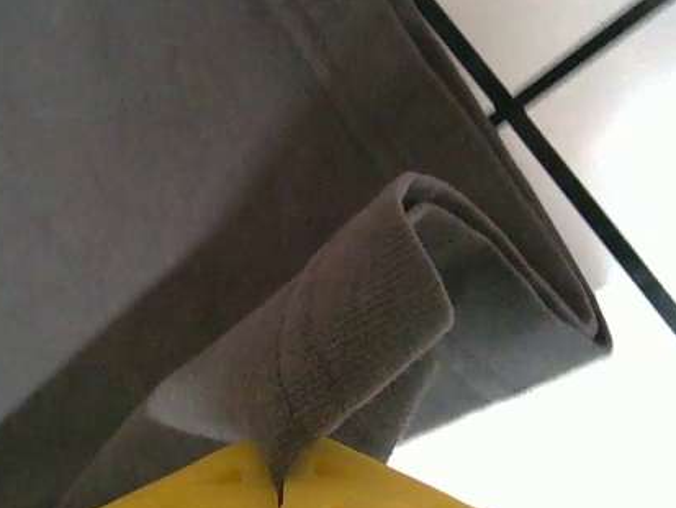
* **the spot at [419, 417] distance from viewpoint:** 15.4cm
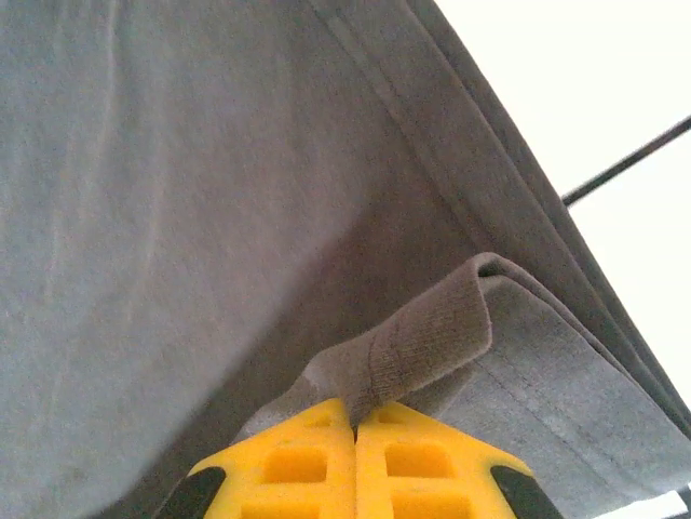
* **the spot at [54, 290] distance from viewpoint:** 20.2cm
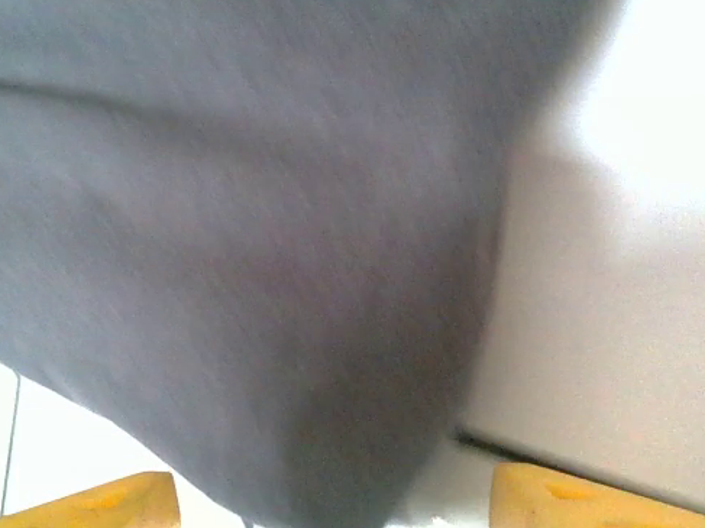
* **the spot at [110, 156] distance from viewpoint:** 14.4cm
